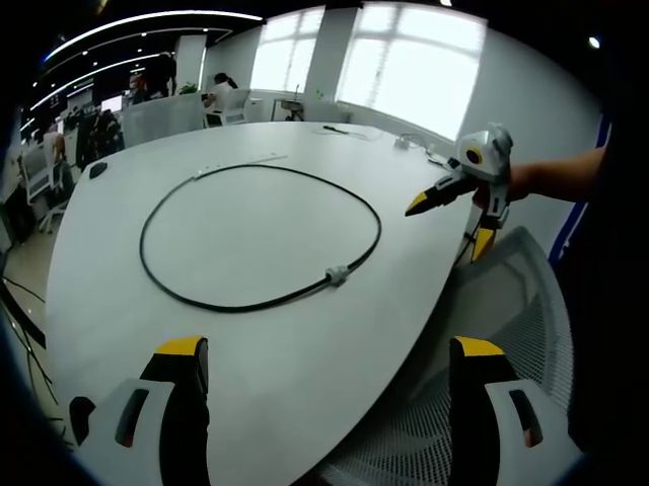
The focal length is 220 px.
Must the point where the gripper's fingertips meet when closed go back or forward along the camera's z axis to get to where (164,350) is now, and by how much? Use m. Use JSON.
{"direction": "back", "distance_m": 0.047}

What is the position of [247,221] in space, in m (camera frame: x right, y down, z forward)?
(-0.141, -0.042, 0.357)

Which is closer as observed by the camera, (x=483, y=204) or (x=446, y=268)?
(x=483, y=204)

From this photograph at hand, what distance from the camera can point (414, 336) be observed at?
24.8cm

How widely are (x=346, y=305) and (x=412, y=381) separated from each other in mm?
134

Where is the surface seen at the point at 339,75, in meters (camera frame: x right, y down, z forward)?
(0.155, -2.443, 2.376)

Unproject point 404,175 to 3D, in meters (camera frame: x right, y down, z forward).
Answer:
(0.297, -0.273, 0.776)

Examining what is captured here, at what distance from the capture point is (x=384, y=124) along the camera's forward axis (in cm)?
232.7

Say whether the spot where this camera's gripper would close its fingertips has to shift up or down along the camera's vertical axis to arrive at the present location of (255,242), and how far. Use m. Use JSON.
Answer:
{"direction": "up", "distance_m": 0.063}

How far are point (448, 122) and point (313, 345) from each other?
2571 mm

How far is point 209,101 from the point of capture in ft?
7.211

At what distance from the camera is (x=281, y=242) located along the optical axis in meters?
0.334

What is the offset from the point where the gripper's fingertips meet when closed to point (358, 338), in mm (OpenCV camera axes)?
(32, 52, 119)

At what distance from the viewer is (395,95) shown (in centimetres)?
207.8

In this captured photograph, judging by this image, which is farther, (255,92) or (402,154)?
(255,92)

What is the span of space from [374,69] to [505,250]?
291.7cm

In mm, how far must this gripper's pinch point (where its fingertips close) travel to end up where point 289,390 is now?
109

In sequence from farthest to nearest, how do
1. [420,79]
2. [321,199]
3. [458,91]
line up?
[420,79]
[458,91]
[321,199]

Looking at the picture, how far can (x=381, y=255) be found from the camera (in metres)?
0.364

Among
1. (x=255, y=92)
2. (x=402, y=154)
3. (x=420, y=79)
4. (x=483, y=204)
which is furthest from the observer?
(x=255, y=92)

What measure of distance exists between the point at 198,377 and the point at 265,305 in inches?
6.96

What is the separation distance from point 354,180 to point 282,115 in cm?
324.1

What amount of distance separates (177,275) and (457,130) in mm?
2605

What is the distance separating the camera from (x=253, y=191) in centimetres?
43.8

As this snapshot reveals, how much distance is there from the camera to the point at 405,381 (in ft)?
0.696

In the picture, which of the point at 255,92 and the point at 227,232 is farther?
the point at 255,92

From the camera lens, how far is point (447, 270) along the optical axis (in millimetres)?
371
